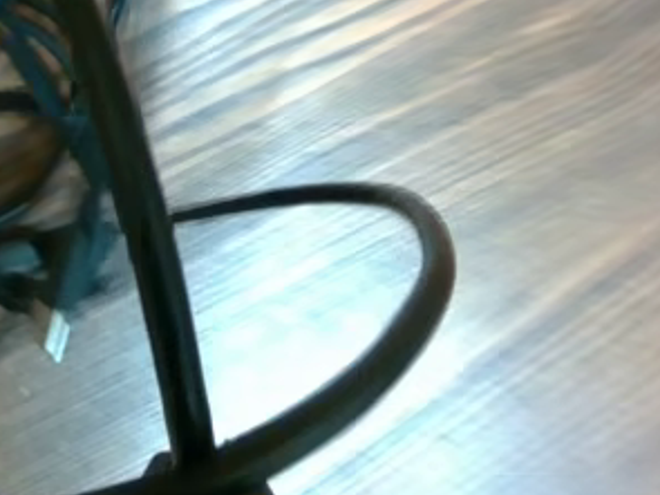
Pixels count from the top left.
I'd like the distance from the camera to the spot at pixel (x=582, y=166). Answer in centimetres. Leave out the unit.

28.6

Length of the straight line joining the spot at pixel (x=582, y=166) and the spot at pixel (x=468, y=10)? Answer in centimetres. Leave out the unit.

7.7

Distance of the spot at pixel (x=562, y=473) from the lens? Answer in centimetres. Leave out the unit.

33.9

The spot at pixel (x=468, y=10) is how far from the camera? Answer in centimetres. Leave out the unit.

25.1

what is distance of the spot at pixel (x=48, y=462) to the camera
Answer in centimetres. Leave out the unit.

26.2

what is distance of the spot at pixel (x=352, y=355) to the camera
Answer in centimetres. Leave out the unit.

28.4

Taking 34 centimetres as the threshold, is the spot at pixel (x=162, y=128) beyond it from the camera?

No.

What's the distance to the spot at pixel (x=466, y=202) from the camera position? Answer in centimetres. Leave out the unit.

27.6

